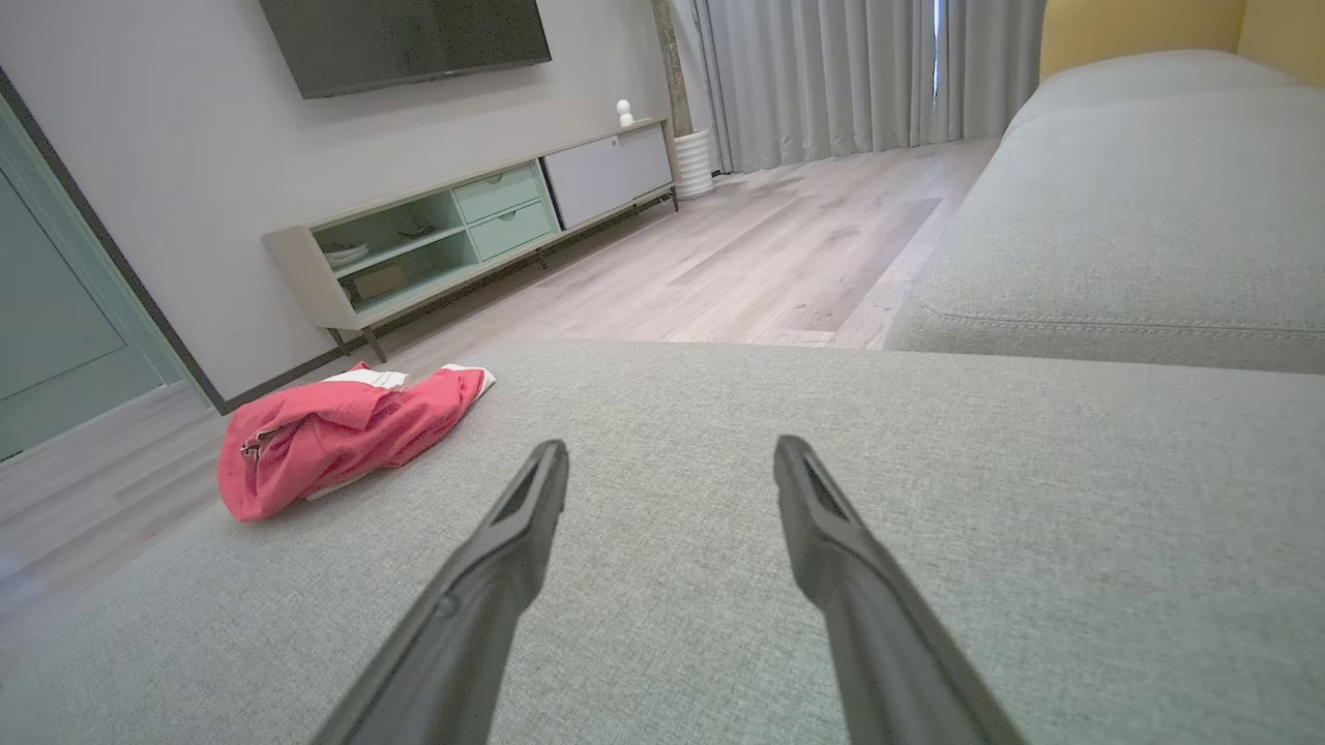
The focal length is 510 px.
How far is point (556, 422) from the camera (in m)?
0.342
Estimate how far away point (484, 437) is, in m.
0.350
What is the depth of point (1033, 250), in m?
0.458
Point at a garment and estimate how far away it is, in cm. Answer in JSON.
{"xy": [331, 435], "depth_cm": 31.5}
